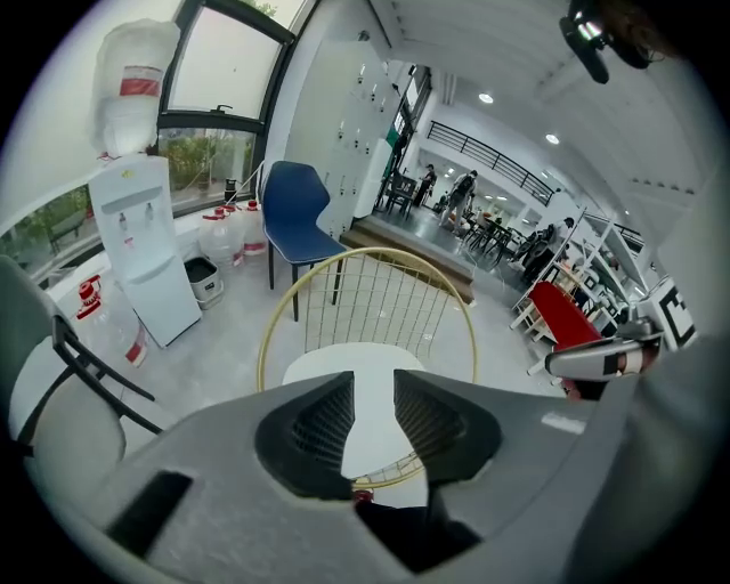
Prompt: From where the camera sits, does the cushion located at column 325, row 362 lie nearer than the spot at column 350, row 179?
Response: yes

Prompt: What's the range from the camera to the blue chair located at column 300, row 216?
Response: 99 cm

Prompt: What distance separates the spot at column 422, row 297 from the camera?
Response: 169 cm

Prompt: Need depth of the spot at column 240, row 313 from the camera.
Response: 89 cm

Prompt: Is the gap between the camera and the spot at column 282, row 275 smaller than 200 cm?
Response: yes

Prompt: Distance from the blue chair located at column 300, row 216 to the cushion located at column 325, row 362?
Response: 94 cm

